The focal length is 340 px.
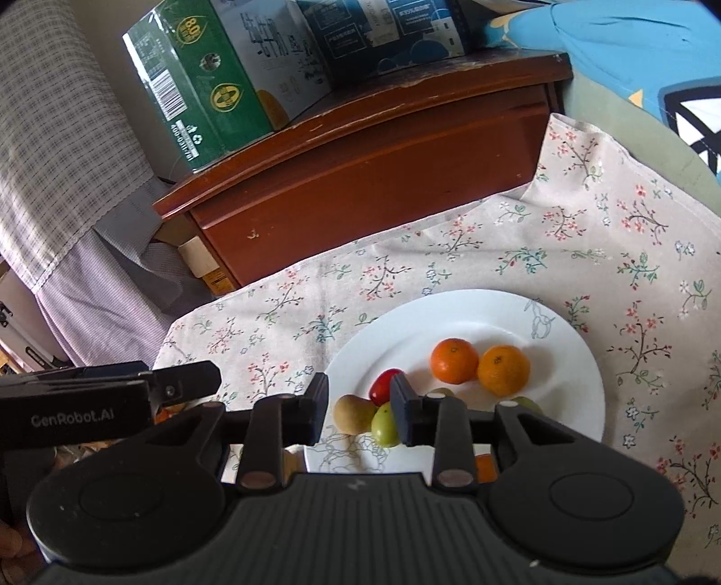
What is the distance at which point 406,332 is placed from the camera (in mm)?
270

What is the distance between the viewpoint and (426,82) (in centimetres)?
25.4

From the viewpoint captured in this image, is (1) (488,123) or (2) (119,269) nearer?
(1) (488,123)

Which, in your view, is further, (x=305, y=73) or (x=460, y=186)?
(x=305, y=73)

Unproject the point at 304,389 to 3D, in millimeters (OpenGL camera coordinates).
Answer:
(-43, -73, -275)

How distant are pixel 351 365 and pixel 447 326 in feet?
0.269

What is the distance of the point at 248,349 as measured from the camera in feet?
1.144

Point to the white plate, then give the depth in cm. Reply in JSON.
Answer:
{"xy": [496, 315], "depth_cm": 24.3}

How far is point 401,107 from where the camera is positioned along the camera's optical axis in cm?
27.2

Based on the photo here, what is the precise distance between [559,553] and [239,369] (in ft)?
1.101

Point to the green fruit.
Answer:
(384,423)

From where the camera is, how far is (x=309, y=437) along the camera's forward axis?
0.098 metres

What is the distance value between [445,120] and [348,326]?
0.226 m

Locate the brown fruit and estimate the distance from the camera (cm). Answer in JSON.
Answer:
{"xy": [355, 414], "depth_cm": 21.2}

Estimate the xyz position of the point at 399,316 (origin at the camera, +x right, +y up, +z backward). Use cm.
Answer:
(3.7, -1.1, -28.0)

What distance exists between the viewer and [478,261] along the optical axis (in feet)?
0.970

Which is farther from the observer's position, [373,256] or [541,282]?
[373,256]

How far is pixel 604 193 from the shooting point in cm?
24.4

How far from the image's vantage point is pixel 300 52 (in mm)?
393

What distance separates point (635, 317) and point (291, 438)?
0.257 meters
